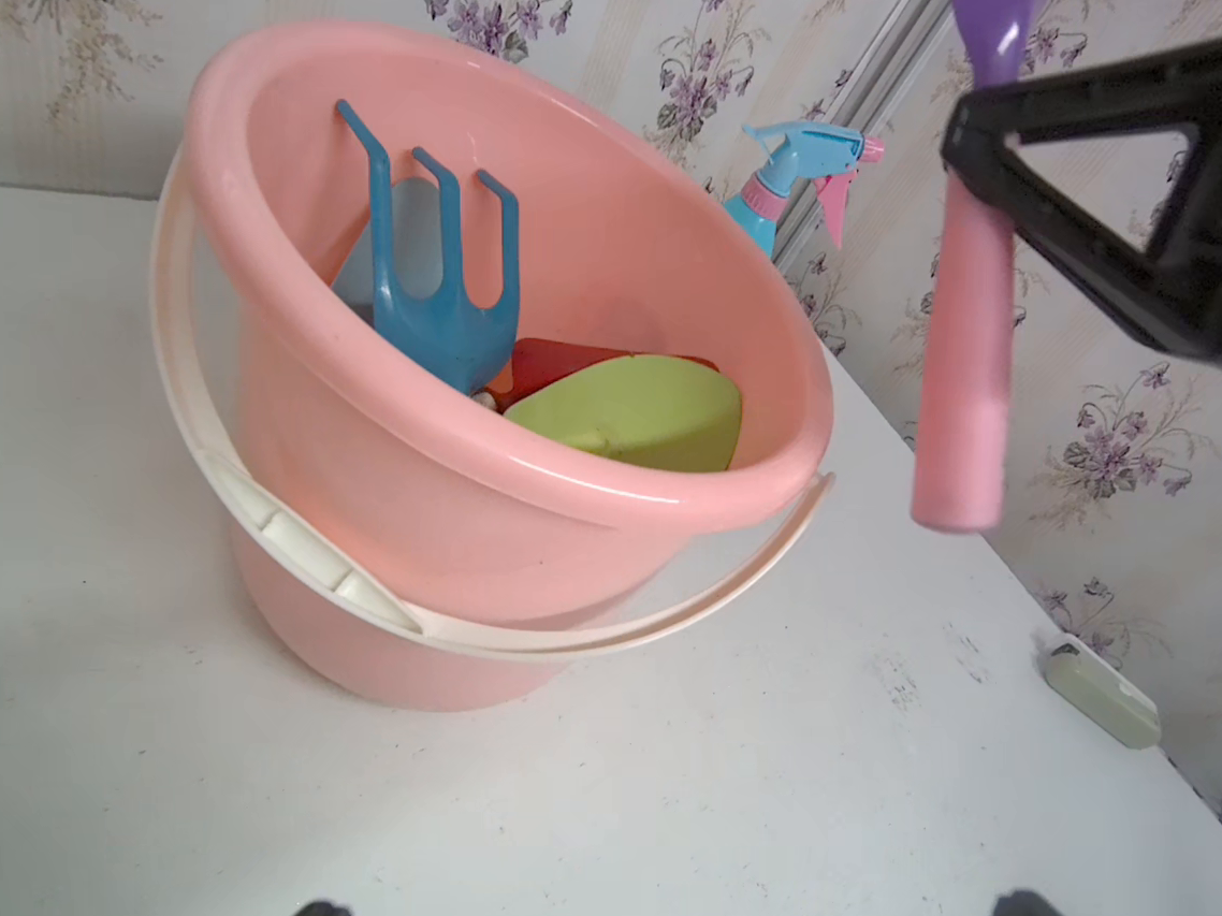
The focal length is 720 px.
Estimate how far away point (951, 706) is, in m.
0.52
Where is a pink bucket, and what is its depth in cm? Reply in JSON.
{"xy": [508, 531], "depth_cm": 19.5}
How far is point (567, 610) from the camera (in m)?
0.23
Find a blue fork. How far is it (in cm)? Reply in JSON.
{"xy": [457, 337], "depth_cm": 28.0}
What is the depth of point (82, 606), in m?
0.27
